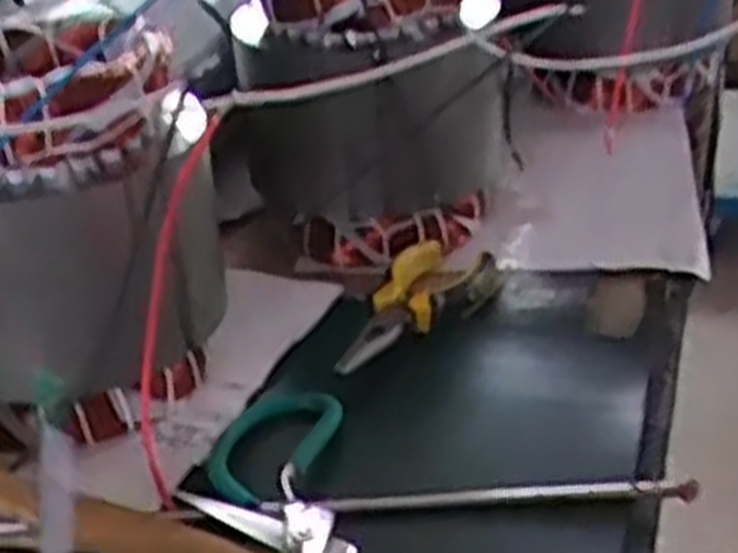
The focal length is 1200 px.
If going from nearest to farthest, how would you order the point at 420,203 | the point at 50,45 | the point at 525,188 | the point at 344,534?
the point at 344,534 < the point at 50,45 < the point at 420,203 < the point at 525,188

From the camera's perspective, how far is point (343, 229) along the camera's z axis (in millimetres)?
733

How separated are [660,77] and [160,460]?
53.5 centimetres

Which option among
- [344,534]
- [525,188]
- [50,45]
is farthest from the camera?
[525,188]

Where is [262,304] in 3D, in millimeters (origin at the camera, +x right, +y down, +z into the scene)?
(-59, 15, 665)

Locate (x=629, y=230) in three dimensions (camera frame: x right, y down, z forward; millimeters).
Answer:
(165, -29, 770)

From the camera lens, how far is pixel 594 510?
52.7 cm

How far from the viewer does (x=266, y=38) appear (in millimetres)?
714

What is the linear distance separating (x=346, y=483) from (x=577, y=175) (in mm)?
321

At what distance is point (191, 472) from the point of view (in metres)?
0.564

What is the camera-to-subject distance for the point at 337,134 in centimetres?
68.4

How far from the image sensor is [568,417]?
2.016 ft

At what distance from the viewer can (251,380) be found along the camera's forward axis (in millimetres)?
619

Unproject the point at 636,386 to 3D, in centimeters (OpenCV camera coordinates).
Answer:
(13.6, 5.6, 61.7)

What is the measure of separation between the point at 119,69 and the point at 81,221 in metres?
0.068

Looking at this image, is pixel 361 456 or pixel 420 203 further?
pixel 420 203

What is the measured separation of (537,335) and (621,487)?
0.130m

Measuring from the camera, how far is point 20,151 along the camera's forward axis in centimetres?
50.6

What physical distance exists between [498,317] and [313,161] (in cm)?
14.2

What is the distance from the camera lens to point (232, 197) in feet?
2.584

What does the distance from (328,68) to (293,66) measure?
23 mm

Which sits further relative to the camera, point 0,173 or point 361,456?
point 361,456

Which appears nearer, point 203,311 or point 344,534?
point 344,534
